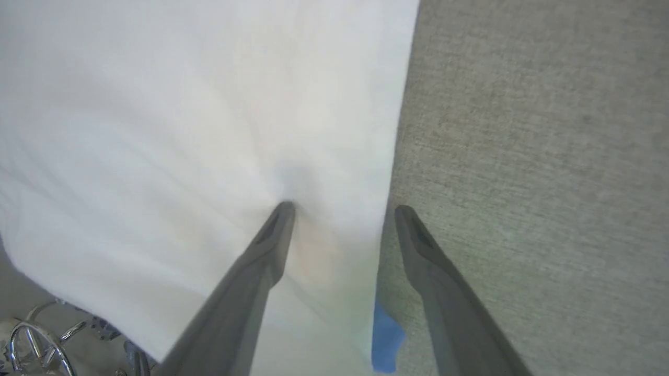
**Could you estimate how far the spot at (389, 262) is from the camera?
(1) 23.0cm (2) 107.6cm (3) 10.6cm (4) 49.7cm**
3

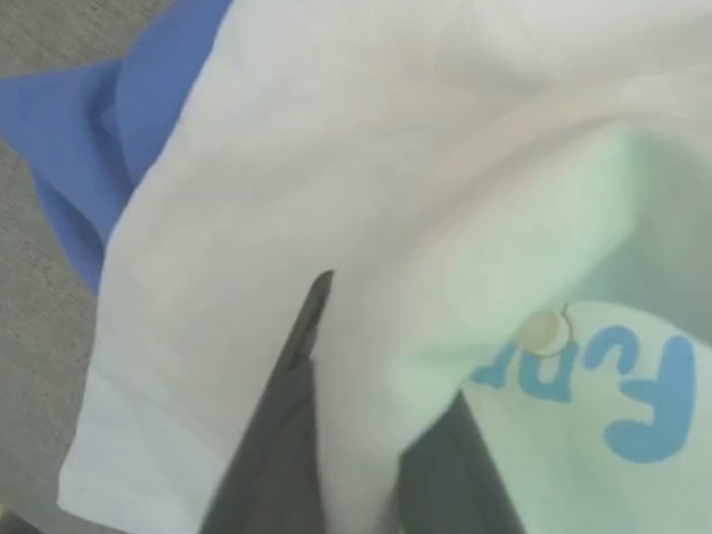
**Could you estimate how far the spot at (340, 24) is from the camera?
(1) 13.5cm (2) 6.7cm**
1

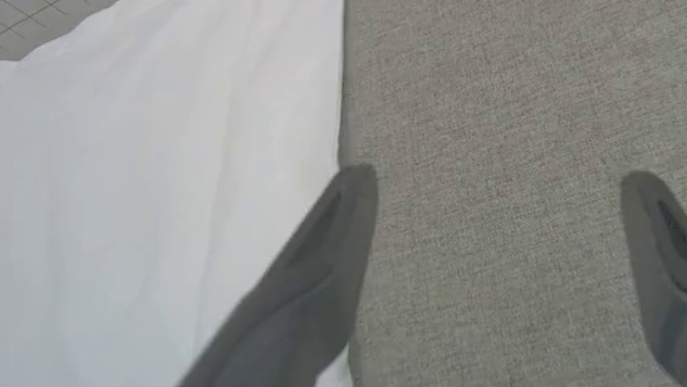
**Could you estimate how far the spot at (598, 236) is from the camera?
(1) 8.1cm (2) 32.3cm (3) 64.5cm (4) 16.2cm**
4

